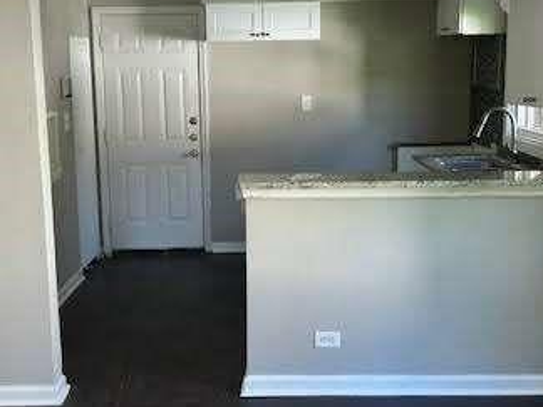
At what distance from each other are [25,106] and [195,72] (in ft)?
9.53

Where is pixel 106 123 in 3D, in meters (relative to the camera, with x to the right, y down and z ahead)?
(-1.35, -0.66, 6.38)

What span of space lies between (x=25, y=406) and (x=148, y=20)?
11.4 feet

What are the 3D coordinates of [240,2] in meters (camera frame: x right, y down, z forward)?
(-0.24, -1.52, 5.91)

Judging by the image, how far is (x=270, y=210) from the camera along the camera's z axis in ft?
12.1

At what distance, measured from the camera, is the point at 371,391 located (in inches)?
150

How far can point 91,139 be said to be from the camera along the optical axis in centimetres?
631

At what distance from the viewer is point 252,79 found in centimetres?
627

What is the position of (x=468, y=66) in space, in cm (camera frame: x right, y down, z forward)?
(156, -109, 619)

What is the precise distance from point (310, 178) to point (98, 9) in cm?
327

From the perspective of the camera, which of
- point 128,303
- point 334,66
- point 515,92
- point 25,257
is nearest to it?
point 25,257

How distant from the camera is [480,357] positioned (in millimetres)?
3788

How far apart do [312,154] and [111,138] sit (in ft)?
5.42

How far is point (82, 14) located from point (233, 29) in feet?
3.95

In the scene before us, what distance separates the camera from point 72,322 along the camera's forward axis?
193 inches

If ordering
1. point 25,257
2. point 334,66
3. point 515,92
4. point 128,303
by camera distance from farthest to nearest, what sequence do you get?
point 334,66, point 128,303, point 515,92, point 25,257

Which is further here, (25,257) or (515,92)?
(515,92)

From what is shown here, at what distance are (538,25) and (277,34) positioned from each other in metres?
2.37

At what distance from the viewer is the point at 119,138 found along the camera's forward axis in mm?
6412

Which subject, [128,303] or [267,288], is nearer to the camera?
[267,288]

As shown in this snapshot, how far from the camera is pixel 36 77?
3508 mm

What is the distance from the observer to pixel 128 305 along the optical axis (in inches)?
206

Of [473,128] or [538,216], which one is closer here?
[538,216]
